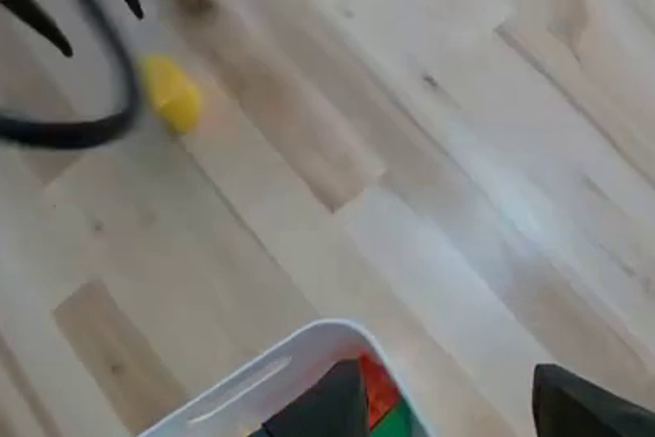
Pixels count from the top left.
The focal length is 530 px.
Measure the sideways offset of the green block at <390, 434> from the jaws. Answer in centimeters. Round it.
2 cm to the left
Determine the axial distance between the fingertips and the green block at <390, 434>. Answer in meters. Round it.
Approx. 0.14 m
